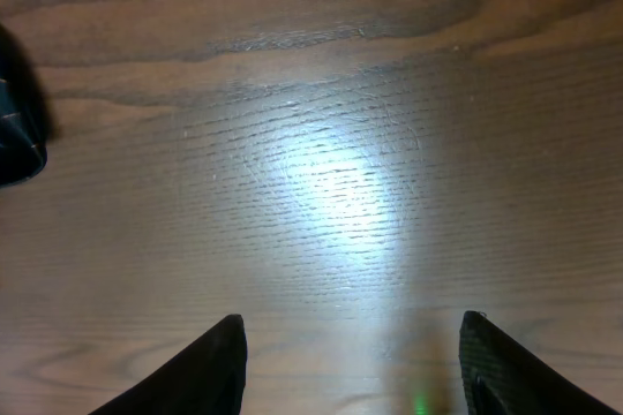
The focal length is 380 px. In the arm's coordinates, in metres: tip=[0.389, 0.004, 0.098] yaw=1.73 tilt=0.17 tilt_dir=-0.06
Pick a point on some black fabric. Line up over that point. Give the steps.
Black fabric: at (16, 117)
Where the gripper would land: (360, 151)
Offset right in the image ~ -0.164 m
Offset up in the image ~ 0.017 m
Image right, in the arm's axes = (cos(yaw), sin(yaw)) = (cos(1.73), sin(1.73)) = (-0.159, 0.987)
Image up, in the arm's axes = (-sin(yaw), cos(yaw)) = (-0.987, -0.159)
Move = offset right * image right + offset up * image up = -0.164 * (-0.159, 0.987) + 0.017 * (-0.987, -0.159) = (0.009, -0.165) m
Target = tip + move = (0.389, 0.004) + (0.009, -0.165) = (0.398, -0.161) m
Distance to move = sqrt(0.009**2 + (-0.165)**2) = 0.165 m
Lined up before the move (within 0.02 m)? 0.165 >= 0.02, so no
